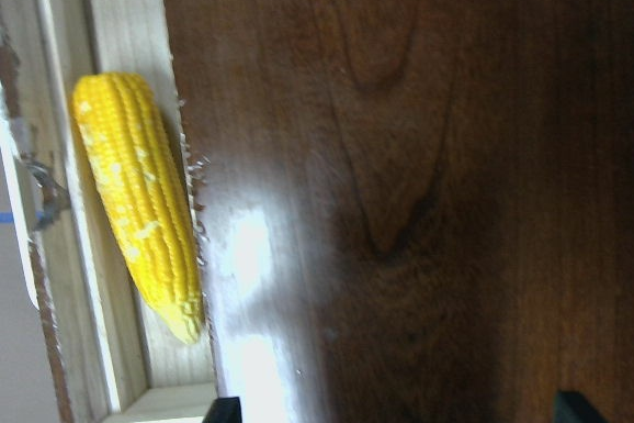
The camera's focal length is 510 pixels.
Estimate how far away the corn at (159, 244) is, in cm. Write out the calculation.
Real size ≈ 17.6 cm
Opposite edges: (103, 74), (192, 342)
Size in the image = √((192 − 103)² + (342 − 74)²) = 282 px
Depth = focal length × real size / size in the image = 510 × 17.6 / 282 = 31.8 cm
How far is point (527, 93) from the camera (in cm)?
25.7
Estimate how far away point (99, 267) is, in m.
0.329
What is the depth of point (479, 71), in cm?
25.6
